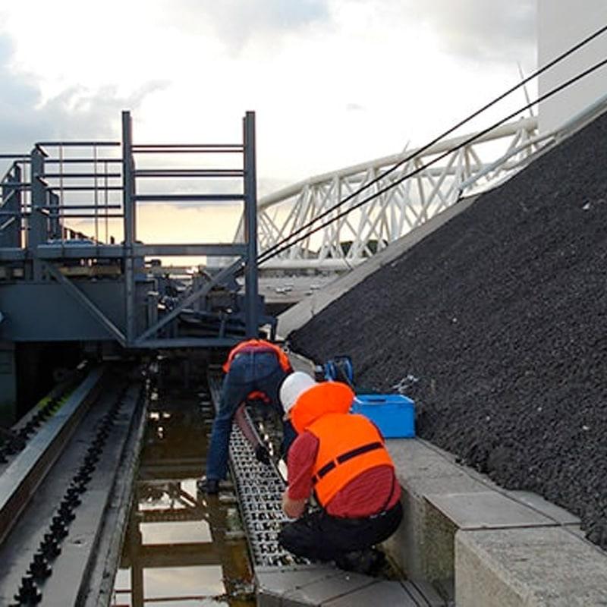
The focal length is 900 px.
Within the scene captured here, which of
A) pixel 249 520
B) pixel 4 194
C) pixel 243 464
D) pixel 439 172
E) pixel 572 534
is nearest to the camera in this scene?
pixel 572 534

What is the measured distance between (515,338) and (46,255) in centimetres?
606

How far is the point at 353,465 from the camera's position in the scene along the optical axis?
13.4 feet

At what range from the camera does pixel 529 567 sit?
3.07 meters

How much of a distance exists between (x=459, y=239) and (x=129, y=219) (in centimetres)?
394

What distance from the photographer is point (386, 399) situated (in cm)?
578

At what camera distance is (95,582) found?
15.5ft

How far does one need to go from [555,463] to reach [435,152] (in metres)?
34.5

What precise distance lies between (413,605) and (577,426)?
48.8 inches

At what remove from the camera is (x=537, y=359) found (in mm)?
5461

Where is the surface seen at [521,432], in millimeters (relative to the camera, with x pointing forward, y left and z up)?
(4637, -1125, -664)

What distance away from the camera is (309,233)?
39.8 ft

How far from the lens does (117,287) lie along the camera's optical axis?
1050 cm

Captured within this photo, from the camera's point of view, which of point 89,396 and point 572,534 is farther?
point 89,396

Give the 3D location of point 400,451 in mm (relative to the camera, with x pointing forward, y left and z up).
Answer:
(5191, -563, -857)

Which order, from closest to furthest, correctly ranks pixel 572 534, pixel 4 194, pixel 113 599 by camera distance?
pixel 572 534 → pixel 113 599 → pixel 4 194

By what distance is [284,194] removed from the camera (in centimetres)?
6344

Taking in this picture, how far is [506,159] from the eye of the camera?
50.4 feet

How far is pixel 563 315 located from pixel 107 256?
19.4ft

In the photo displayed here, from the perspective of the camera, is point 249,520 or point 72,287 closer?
point 249,520

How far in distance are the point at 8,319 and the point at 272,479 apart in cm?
516

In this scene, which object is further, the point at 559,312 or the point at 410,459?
the point at 559,312

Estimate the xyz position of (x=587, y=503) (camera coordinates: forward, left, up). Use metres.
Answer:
(3.71, -1.17, -0.83)
